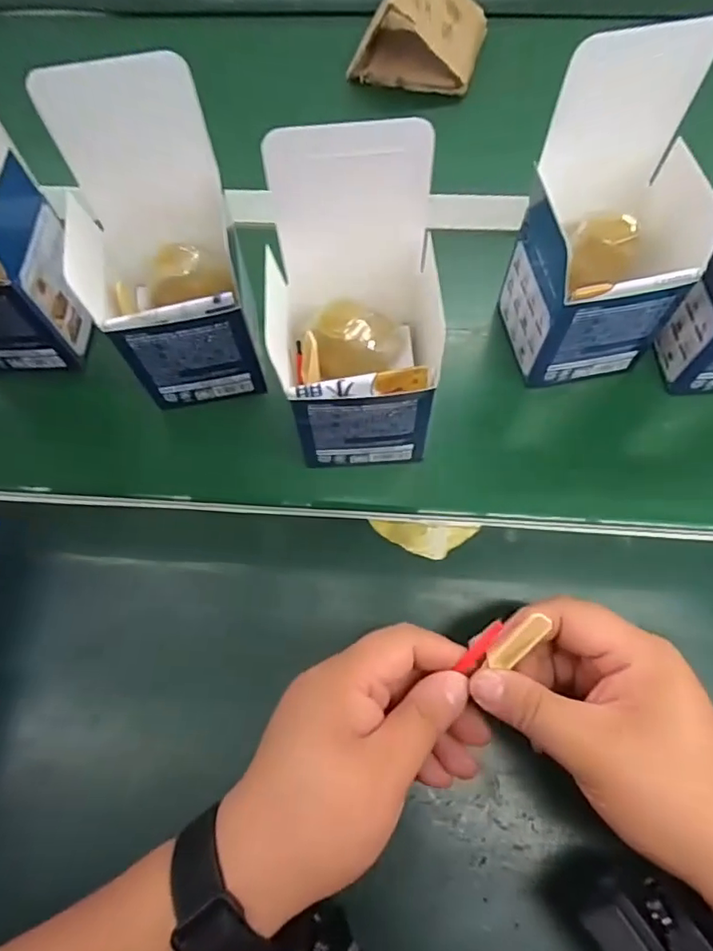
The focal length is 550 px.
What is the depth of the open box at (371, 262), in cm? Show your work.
Edge pixels: (342, 123), (362, 464)
Physical size: about 19.6 cm
Size in the image = sqrt((362 - 342)^2 + (464 - 123)^2) = 342 px
Depth = focal length * physical size / size in the image = 550 * 19.6 / 342 = 31.5 cm
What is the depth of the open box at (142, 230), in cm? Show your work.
Edge pixels: (106, 58), (183, 407)
Physical size: about 21.5 cm
Size in the image = sqrt((183 - 106)^2 + (407 - 58)^2) = 357 px
Depth = focal length * physical size / size in the image = 550 * 21.5 / 357 = 33.1 cm
